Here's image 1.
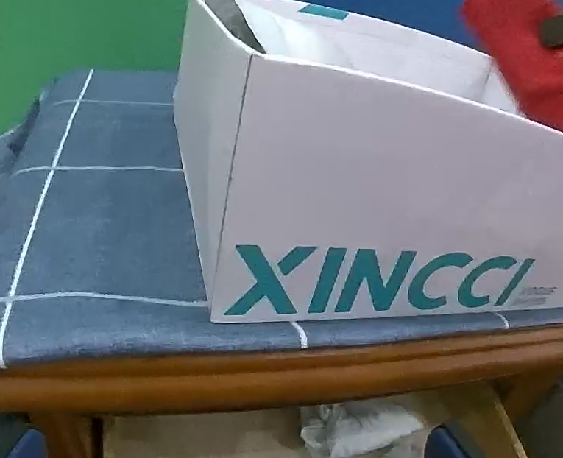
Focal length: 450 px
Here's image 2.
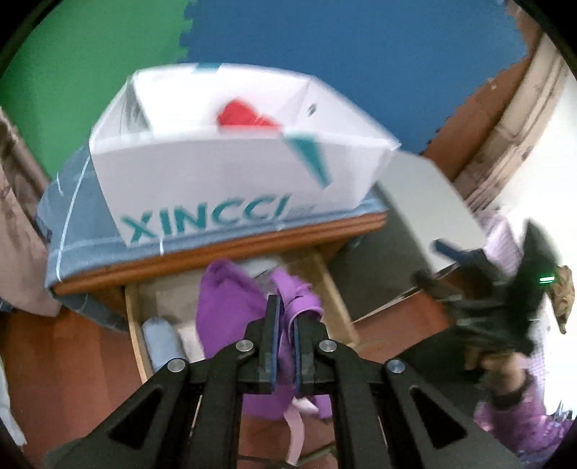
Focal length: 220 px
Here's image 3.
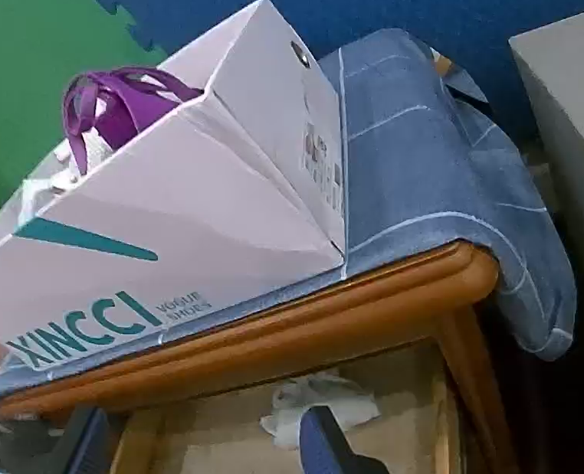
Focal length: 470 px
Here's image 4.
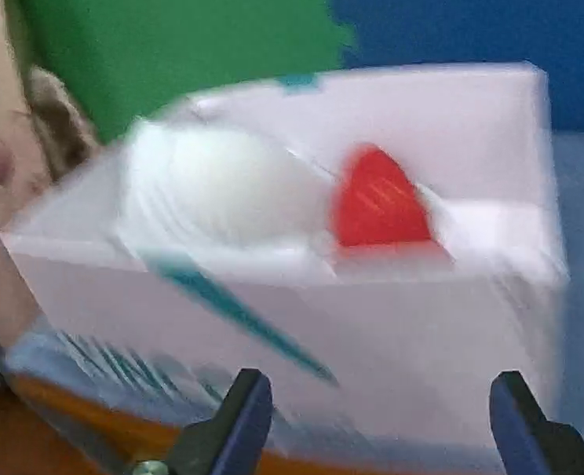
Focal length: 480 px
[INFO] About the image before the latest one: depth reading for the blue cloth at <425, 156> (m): 0.276
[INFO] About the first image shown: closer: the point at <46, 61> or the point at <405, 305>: point at <405, 305>
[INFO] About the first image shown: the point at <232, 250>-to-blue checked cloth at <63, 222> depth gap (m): 0.054
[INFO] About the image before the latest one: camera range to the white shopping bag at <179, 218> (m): 0.228
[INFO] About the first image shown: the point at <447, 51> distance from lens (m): 0.375
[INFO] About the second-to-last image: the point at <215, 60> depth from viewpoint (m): 0.394
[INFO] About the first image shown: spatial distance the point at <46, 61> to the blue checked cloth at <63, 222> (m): 0.378
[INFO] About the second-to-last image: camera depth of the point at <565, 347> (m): 0.279
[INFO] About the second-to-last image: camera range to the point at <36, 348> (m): 0.330
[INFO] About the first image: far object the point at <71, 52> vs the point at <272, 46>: point at <71, 52>
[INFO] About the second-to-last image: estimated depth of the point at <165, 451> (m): 0.512
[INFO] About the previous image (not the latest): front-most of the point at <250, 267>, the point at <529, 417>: point at <250, 267>
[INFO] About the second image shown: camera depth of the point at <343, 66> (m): 0.444
